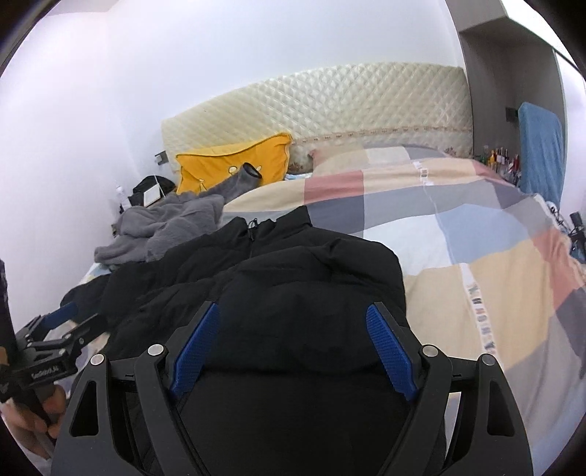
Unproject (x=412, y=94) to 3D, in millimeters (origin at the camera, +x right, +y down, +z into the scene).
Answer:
(557, -686, 750)

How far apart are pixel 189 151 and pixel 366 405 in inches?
50.50

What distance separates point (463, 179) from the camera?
1.776ft

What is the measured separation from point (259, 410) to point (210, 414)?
0.053 m

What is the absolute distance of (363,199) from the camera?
586 mm

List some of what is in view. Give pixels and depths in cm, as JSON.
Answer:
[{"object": "checked duvet", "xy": [476, 234], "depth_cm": 36.3}, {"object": "jacket", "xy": [311, 278], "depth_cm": 29.1}]

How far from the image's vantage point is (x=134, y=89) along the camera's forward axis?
0.993 meters

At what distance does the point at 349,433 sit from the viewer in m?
0.150

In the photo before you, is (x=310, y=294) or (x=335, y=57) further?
(x=335, y=57)

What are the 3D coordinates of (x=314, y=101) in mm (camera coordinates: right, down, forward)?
(108, -655, 885)

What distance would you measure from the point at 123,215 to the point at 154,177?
28.02 inches

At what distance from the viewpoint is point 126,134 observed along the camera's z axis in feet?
3.929

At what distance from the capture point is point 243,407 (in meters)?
0.176

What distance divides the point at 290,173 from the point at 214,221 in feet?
1.881

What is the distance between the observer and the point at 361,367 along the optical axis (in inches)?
8.11

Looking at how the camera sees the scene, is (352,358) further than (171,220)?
No

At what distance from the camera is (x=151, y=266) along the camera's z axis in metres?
0.449

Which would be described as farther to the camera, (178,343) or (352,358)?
(352,358)
